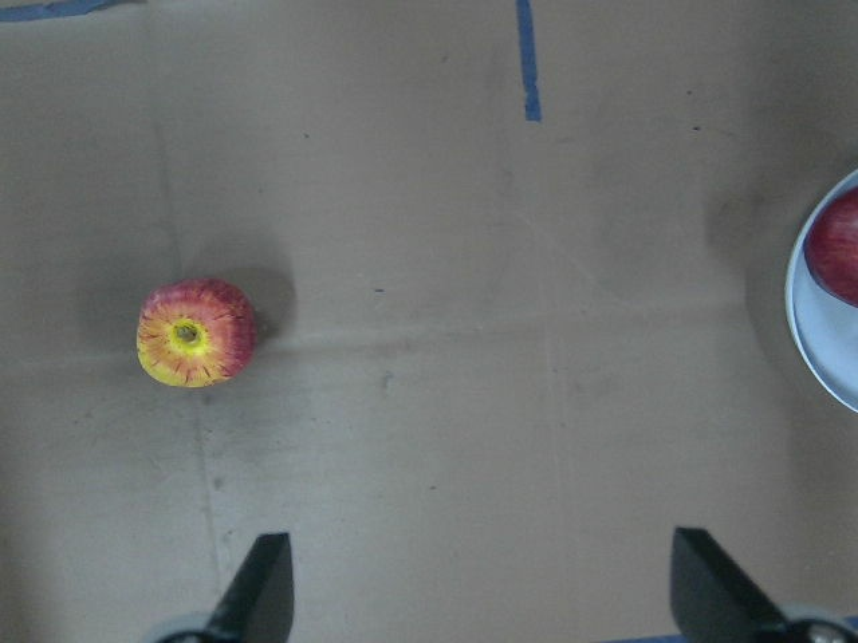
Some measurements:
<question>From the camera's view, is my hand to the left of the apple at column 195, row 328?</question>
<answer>No.</answer>
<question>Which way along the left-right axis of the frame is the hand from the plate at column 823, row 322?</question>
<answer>left</answer>
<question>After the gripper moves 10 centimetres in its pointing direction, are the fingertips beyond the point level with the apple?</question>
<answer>No.</answer>
